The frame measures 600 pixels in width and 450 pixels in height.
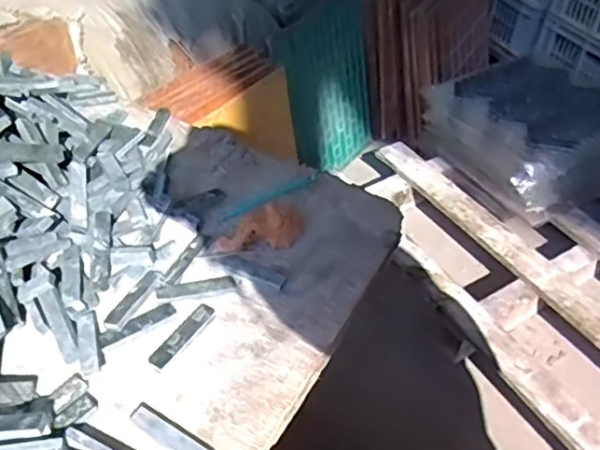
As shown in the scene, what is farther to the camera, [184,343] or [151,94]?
[151,94]

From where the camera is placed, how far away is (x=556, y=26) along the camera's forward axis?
5.290ft

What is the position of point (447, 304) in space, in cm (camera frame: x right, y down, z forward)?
(23.6, 12.8, 99.4)

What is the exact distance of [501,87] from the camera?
1.202 m

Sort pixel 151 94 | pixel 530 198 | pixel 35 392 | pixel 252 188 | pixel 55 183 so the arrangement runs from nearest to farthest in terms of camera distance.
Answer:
pixel 35 392 → pixel 55 183 → pixel 252 188 → pixel 151 94 → pixel 530 198

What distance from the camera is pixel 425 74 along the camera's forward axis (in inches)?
51.55

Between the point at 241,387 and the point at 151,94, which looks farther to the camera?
the point at 151,94

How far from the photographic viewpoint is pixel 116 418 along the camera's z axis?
411 mm

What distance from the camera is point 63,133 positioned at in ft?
1.916

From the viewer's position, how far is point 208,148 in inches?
24.56

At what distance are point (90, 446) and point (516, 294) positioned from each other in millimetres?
825

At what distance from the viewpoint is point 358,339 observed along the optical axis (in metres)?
1.160

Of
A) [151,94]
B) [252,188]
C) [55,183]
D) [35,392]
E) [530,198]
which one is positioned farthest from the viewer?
[530,198]

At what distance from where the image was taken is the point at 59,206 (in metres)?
0.510

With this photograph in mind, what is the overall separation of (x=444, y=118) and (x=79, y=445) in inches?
39.23

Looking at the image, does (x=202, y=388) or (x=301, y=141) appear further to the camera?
(x=301, y=141)

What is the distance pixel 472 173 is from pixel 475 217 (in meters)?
0.127

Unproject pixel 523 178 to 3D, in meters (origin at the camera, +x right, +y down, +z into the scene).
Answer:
(0.393, -0.081, 1.098)

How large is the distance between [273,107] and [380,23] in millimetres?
364

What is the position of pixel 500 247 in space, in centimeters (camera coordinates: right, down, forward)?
(35.7, 4.1, 110.7)

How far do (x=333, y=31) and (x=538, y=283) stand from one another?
2.007 feet

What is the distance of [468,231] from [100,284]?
0.818 metres

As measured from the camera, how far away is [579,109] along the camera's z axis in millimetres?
1204
